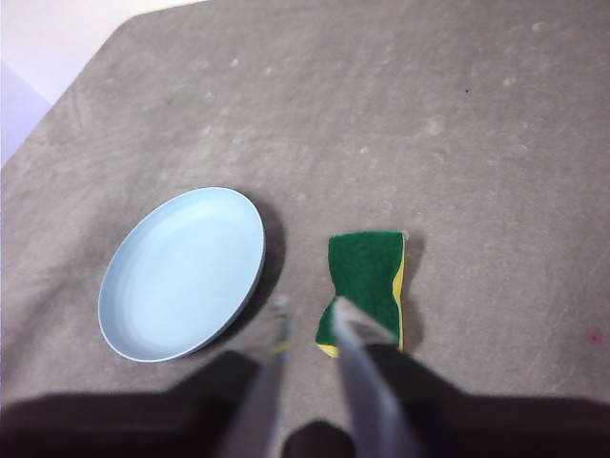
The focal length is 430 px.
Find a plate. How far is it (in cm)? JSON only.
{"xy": [181, 277], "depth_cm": 46.8}
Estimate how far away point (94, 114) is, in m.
0.770
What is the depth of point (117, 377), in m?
0.435
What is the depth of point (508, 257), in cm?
34.4
